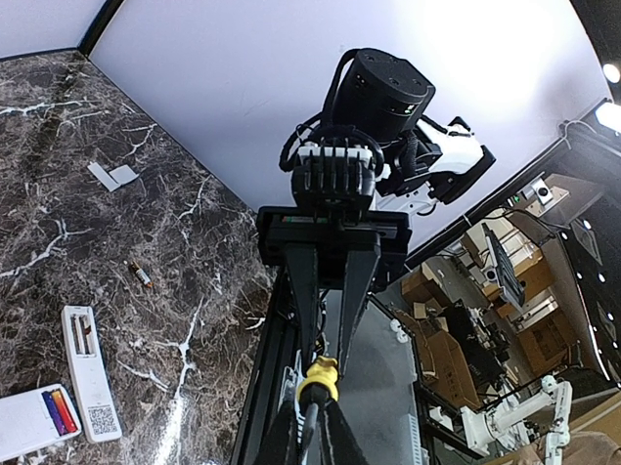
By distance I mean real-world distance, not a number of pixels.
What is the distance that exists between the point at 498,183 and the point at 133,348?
0.832 metres

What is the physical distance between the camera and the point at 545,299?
188.25 inches

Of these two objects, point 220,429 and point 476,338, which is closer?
point 220,429

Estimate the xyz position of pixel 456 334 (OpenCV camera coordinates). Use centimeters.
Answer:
(154.3, 107.3, 320.9)

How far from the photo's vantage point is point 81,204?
1.311ft

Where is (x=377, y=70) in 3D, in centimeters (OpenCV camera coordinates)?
(4.5, -10.9, 20.5)

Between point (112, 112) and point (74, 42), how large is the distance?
28.8 centimetres

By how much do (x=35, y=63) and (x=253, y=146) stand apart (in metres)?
0.530

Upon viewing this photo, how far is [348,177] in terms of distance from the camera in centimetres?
13.9

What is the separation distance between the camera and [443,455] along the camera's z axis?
716 millimetres

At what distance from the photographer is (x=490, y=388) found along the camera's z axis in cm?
306.8

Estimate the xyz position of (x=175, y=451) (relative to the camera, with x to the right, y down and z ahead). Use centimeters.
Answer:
(-15.0, 24.6, 29.9)

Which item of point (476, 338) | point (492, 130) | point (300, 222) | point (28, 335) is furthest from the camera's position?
point (476, 338)

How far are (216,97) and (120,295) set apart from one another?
1.688ft

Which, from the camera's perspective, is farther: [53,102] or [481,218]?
[481,218]

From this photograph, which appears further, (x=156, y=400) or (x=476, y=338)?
(x=476, y=338)

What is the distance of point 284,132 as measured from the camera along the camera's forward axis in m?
0.740

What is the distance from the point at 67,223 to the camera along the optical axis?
36.5 cm

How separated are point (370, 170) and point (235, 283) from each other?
466 millimetres

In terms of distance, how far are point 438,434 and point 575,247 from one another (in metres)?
6.219

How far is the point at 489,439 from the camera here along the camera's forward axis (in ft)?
2.682

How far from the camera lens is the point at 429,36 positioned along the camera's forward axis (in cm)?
60.5

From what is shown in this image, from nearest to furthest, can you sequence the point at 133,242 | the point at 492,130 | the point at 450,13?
1. the point at 133,242
2. the point at 450,13
3. the point at 492,130
